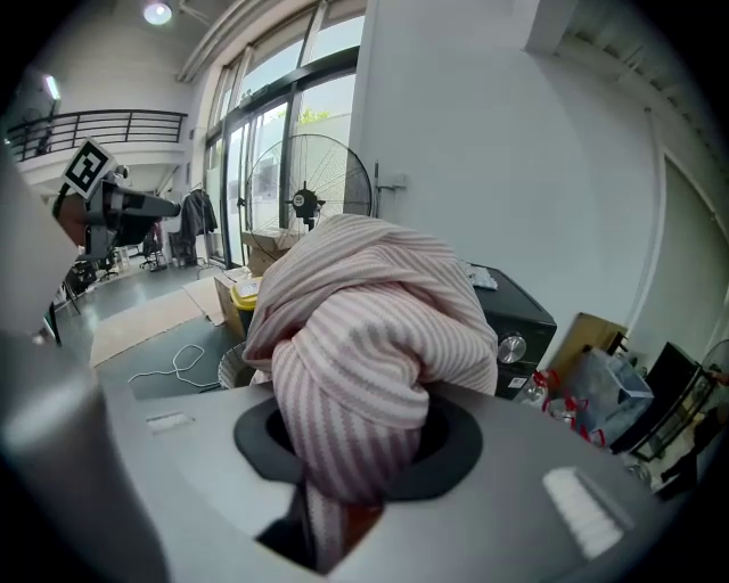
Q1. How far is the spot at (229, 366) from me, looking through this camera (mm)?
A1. 650 millimetres

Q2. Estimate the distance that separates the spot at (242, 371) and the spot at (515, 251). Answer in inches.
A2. 65.0 inches

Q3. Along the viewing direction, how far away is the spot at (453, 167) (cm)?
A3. 80.8 centimetres

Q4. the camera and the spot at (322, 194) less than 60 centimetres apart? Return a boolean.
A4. false

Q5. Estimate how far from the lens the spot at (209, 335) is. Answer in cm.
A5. 120.7 centimetres

